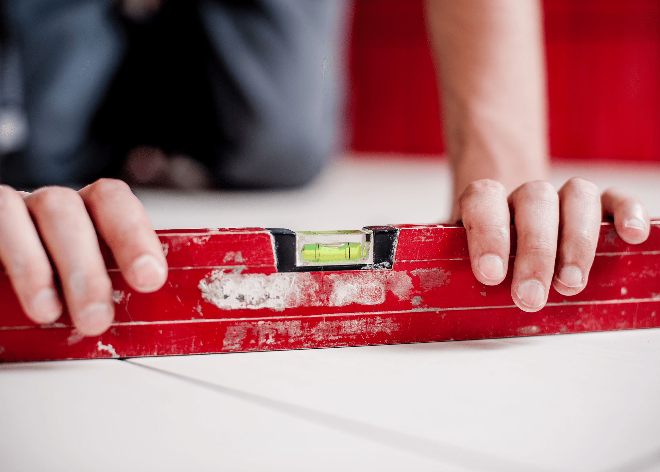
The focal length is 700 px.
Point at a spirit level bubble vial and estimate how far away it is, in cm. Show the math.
Location: (335, 248)
Endpoints: (276, 251), (394, 246)
Size in the image = sqrt((394 - 276)^2 + (251 - 246)^2) = 118 px
True size: about 4.8 cm
Depth = focal length * true size / size in the image = 700 * 4.8 / 118 = 28.5 cm
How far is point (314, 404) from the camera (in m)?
0.25
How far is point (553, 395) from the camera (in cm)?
25.4
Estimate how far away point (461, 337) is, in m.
0.30
